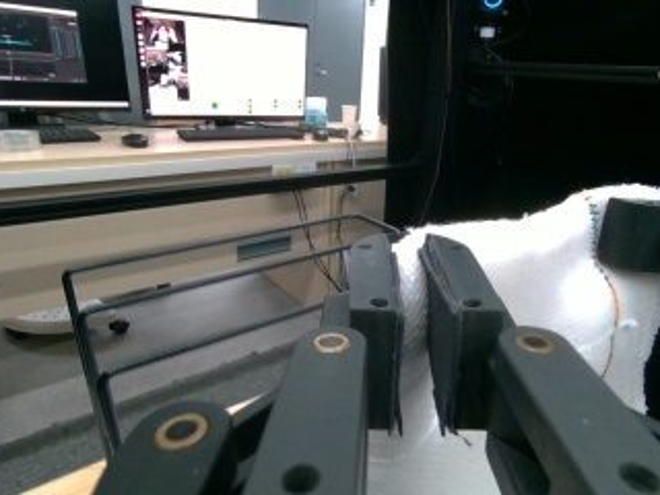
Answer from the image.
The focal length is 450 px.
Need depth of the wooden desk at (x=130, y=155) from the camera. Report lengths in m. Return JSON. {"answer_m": 1.269}
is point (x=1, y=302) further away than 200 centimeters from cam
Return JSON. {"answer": false}
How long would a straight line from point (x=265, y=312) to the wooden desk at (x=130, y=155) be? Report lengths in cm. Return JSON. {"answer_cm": 87.0}
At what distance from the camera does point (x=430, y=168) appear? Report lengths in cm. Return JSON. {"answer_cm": 144.2}
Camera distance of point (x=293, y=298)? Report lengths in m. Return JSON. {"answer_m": 2.018}
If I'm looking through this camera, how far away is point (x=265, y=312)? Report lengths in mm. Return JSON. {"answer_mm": 1906}
